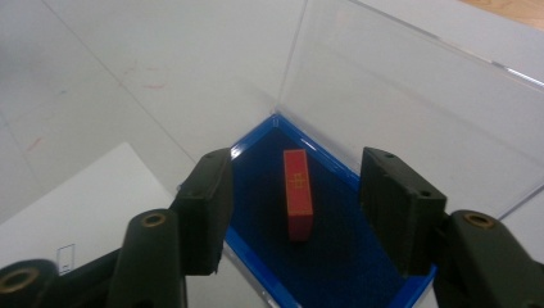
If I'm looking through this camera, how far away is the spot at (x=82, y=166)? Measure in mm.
205 mm

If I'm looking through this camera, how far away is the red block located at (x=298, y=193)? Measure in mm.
93 mm

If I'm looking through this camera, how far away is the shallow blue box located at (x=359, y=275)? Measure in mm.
139 mm

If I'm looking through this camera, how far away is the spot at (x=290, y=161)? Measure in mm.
103 mm

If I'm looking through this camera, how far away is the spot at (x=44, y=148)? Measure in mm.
217 mm

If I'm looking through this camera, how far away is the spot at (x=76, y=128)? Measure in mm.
225 mm

